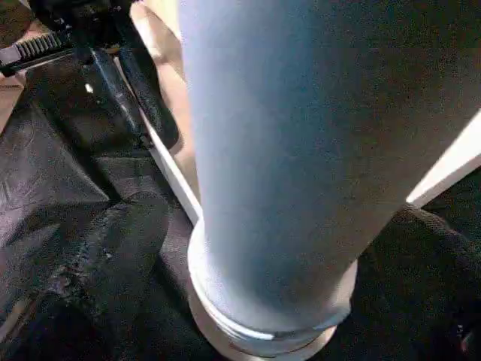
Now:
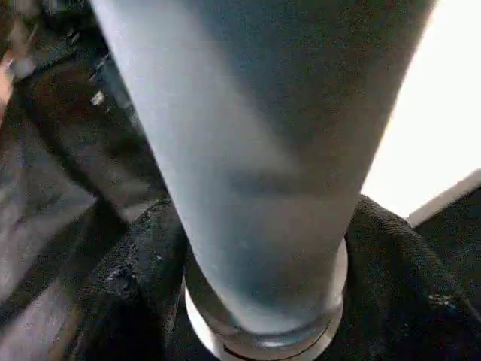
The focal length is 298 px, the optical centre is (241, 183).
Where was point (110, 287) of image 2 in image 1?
on the gripper
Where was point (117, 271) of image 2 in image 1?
on the gripper
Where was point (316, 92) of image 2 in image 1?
on the gripper
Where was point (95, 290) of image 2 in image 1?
on the gripper
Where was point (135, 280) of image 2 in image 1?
on the gripper
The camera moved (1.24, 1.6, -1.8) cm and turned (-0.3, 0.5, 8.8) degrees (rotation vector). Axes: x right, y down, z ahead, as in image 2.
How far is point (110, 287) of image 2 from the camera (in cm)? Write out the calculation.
Match in image 1: it moves with the camera, so can't triangulate
Depth ≈ 6.3 cm
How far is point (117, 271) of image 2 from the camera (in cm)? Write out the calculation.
Match in image 1: it moves with the camera, so can't triangulate
Depth ≈ 6.7 cm
